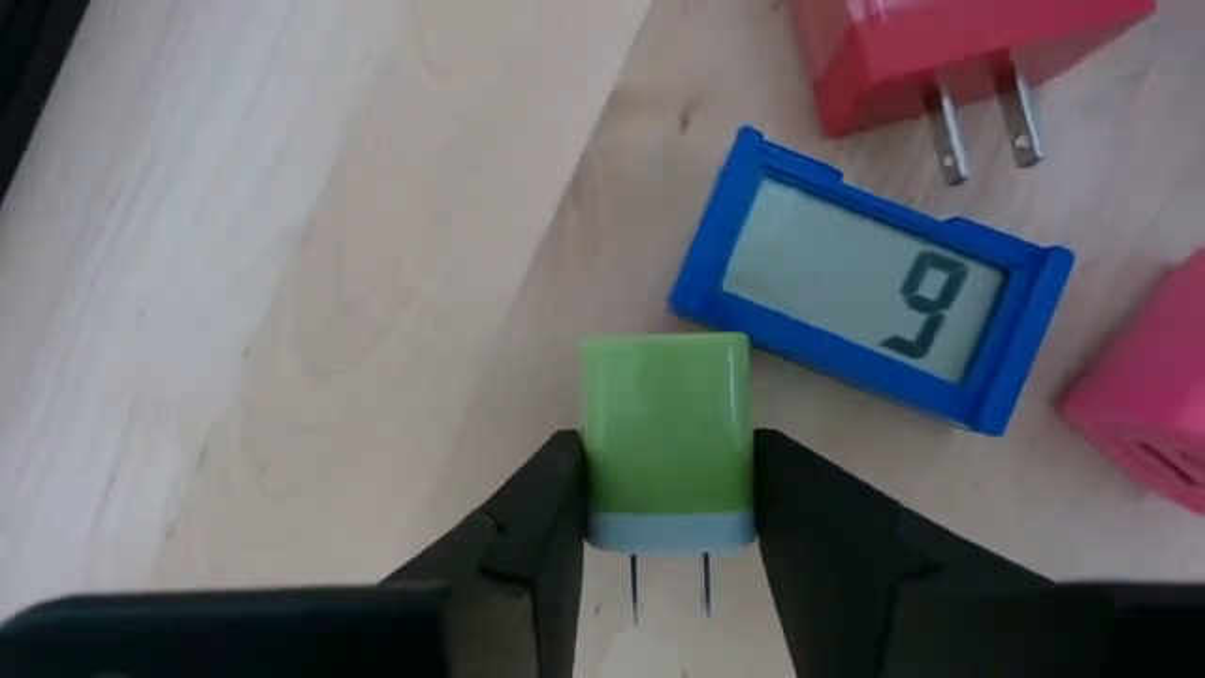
To list the pink block at (1132,405) ahead of the green plug block at (667,434) when naming things across the image from one edge to the other, which edge, left or right, do you begin at? Answer in JSON.
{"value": "right"}
From the camera's view, which of left or right makes the statement 'the pink block at (1132,405) lies to the ___ of the green plug block at (667,434)' true? Answer in JSON.
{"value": "right"}
